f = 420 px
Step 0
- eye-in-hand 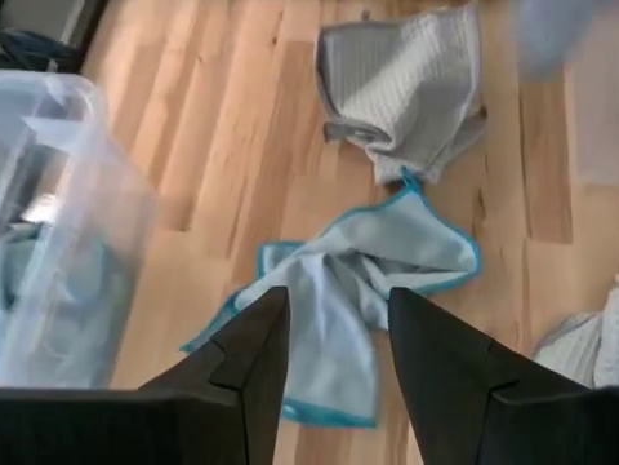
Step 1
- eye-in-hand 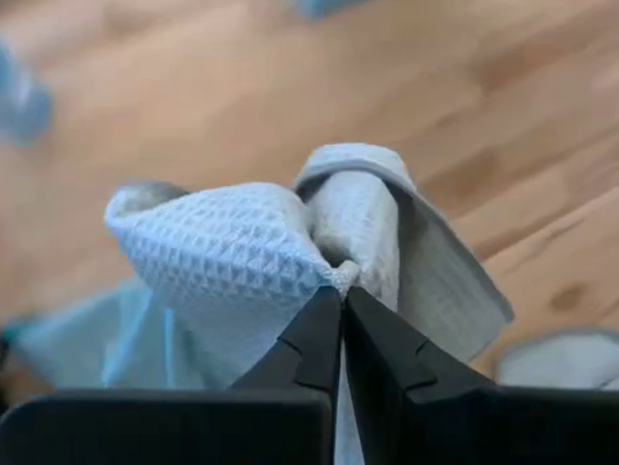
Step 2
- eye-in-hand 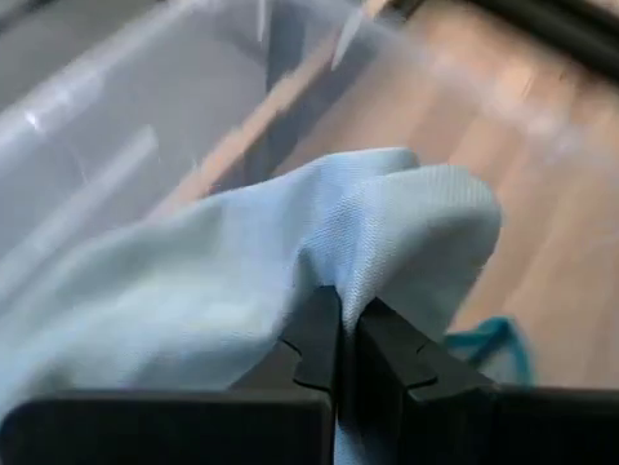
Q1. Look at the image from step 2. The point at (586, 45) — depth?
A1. 0.379 m

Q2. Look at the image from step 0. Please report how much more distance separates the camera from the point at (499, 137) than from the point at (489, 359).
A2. 0.348 m

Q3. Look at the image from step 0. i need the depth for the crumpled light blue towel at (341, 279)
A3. 0.344 m

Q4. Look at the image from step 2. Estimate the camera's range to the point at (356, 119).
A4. 0.324 m

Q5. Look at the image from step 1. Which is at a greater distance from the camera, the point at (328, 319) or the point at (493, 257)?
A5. the point at (493, 257)

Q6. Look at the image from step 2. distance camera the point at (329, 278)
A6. 0.105 m

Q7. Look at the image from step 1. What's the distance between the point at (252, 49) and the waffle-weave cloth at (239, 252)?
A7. 0.303 m

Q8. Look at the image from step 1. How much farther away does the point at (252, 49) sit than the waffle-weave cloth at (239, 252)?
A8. 0.251 m

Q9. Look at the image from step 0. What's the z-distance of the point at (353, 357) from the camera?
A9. 0.342 m

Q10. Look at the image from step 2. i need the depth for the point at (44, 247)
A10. 0.255 m

